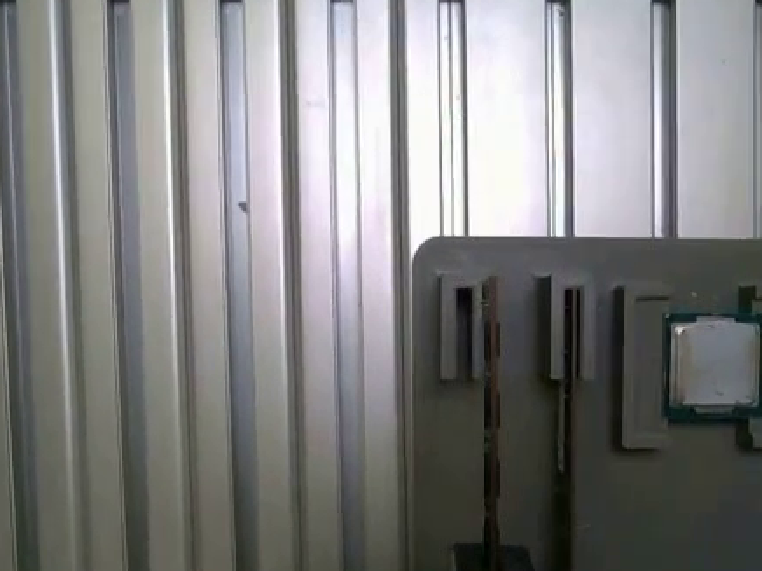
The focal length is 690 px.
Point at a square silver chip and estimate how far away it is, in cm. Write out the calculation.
Position in the image: (712, 350)
Edges: (714, 316), (714, 411)
Size in the image = 411 - 316 = 95 px
True size ≈ 3.3 cm
Depth = focal length * true size / size in the image = 690 * 3.3 / 95 = 24.0 cm
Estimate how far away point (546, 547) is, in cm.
24.9
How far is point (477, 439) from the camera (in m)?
0.247
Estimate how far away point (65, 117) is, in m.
0.244
